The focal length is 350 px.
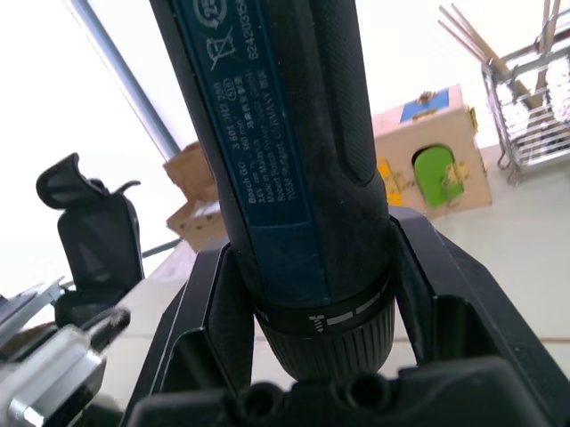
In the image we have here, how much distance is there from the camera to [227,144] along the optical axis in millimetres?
63

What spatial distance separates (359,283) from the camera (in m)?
0.074

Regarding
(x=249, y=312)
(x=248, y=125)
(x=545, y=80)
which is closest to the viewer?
(x=248, y=125)

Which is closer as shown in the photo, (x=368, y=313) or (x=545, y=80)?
(x=368, y=313)

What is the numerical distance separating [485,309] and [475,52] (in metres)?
0.457

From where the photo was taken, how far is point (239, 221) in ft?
0.228

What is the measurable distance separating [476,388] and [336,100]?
0.051 m

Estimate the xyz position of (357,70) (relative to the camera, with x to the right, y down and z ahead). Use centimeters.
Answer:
(1.3, -2.5, 6.3)

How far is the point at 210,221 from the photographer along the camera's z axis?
0.633m

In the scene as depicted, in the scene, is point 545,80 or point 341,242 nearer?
point 341,242

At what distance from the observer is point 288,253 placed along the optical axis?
0.070m

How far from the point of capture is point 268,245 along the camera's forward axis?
0.229ft

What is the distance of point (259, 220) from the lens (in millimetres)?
68

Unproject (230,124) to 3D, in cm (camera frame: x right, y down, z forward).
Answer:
(-1.0, -1.5, 6.1)

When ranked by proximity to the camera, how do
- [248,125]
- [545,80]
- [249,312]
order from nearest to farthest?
[248,125] < [249,312] < [545,80]

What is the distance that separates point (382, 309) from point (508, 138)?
0.445 meters

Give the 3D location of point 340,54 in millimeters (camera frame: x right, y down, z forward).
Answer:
(9, -27, 60)

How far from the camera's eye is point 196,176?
757 millimetres

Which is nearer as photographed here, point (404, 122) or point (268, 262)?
point (268, 262)

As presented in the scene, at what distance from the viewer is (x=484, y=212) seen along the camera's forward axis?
17.58 inches

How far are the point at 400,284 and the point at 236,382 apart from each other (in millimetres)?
40
